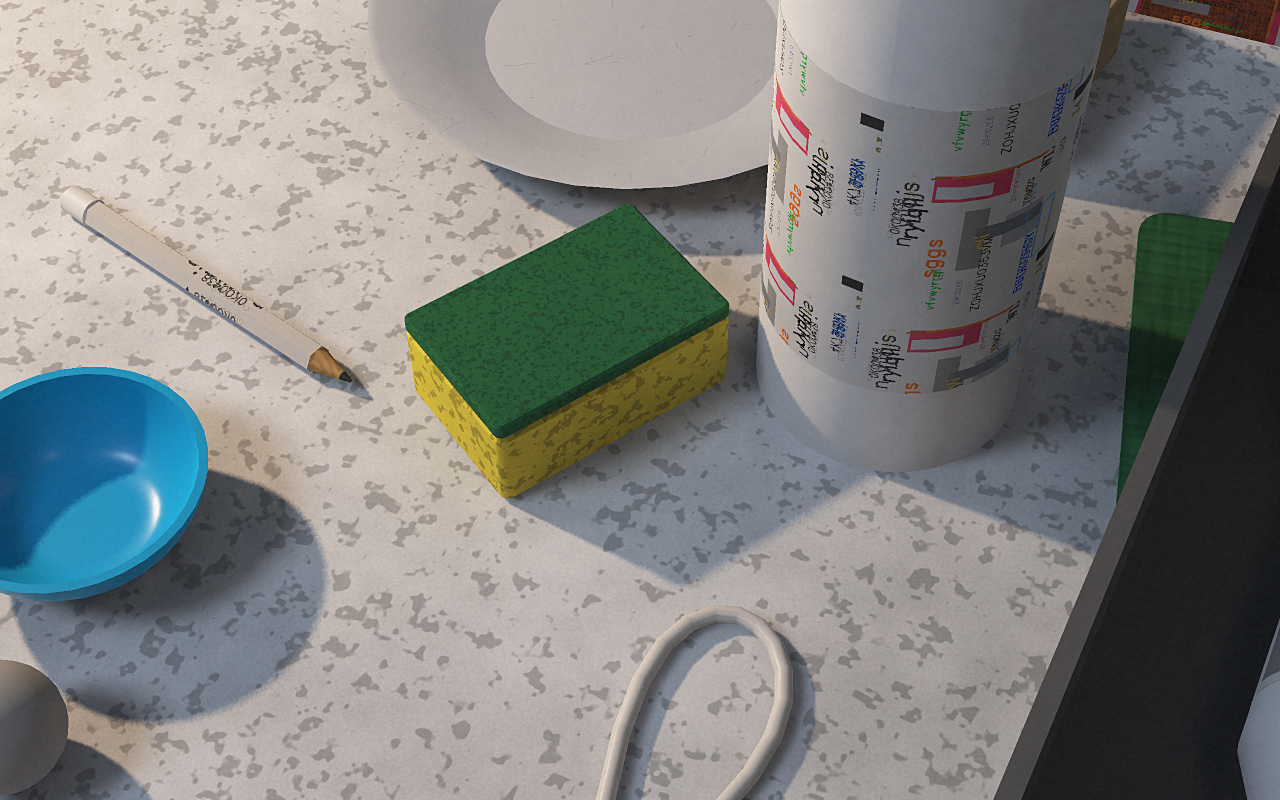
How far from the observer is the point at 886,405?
0.569 meters

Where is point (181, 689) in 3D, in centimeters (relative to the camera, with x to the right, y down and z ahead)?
(-13.6, 8.6, 54.6)

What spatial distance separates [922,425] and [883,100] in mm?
133

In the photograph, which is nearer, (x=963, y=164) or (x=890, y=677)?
(x=963, y=164)

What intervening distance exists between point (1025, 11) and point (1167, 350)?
0.208 metres

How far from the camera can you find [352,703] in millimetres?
543

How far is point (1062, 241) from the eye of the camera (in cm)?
65.9

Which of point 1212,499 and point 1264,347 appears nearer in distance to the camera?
point 1212,499

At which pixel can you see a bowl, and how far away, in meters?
[93, 480], 0.590 meters

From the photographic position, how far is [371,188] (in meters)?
0.678

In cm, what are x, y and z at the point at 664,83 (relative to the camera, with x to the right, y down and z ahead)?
(0.9, -12.1, 70.7)

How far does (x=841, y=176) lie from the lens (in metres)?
0.505

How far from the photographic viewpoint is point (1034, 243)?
530mm

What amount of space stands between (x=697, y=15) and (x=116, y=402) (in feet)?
0.927

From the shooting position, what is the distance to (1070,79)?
1.580 feet

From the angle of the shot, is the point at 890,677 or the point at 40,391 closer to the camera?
the point at 890,677

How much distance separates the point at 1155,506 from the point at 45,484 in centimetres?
35.2

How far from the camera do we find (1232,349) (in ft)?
2.035
